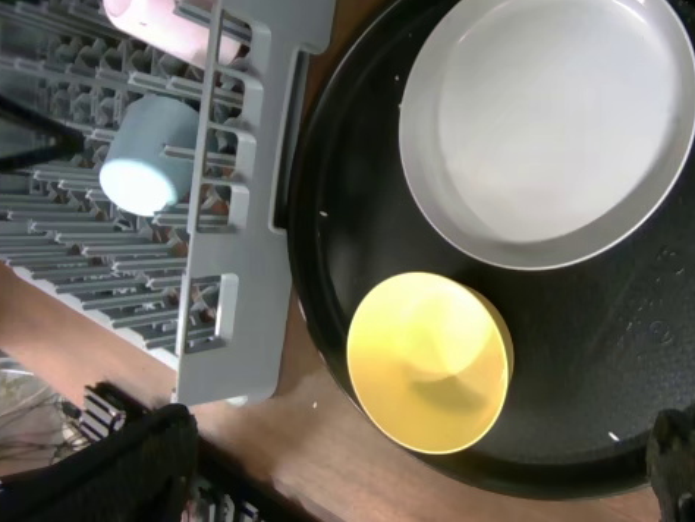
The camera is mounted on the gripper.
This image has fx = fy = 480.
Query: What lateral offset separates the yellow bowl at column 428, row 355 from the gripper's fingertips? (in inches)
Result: right by 0.2
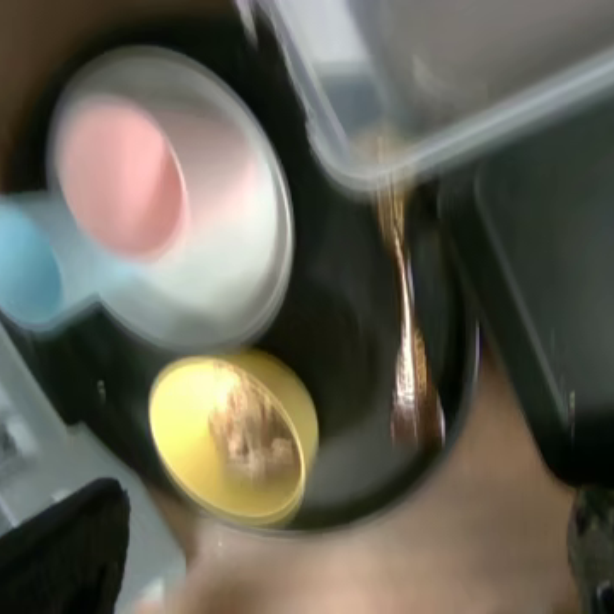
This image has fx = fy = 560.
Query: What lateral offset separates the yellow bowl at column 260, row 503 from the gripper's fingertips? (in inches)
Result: left by 2.4
